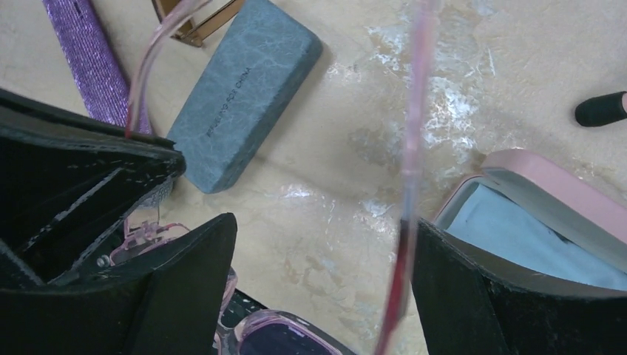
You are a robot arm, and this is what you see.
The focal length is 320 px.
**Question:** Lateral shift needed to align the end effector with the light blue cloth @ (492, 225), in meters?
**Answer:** 0.131 m to the right

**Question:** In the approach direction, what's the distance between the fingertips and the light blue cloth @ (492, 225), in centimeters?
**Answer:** 5.7 cm

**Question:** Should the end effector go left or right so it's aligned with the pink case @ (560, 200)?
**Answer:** right

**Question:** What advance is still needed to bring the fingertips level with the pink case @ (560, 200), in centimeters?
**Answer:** 2.0 cm

